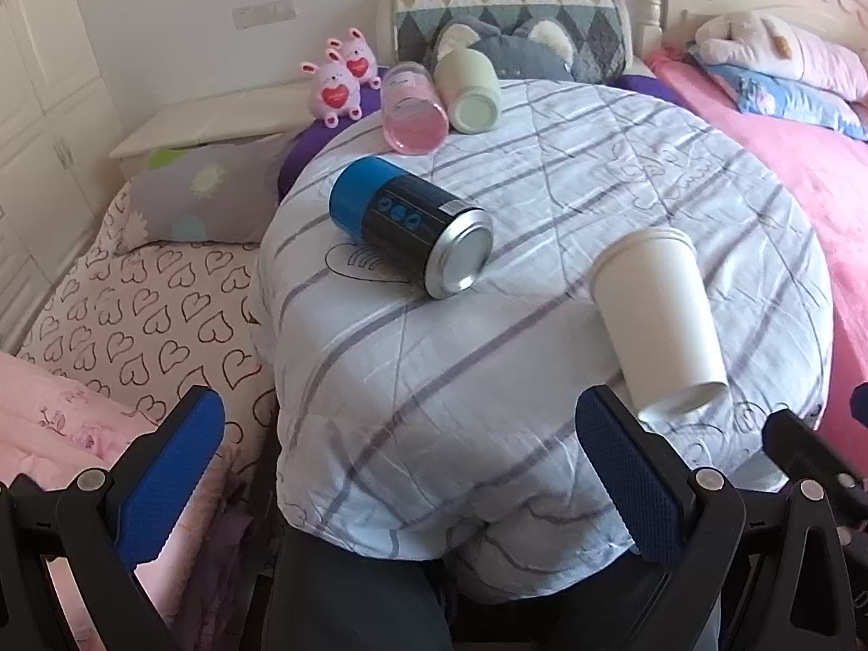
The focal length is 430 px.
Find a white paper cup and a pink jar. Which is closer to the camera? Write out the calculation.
White paper cup: at (646, 281), depth: about 20.0 cm
Pink jar: at (415, 122), depth: about 42.0 cm
Compare the depths: 20.0 < 42.0
Answer: white paper cup
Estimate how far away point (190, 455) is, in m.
0.086
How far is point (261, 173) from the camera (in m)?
1.050
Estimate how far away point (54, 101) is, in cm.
128.7
